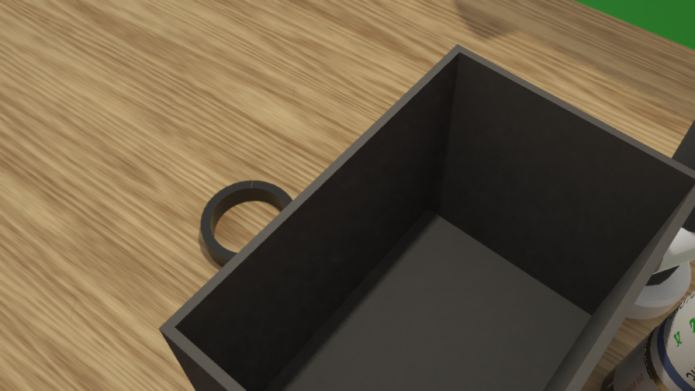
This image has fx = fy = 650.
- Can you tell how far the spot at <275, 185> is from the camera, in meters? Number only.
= 0.658
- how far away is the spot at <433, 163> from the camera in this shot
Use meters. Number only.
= 0.595
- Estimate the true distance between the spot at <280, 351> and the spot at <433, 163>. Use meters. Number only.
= 0.216
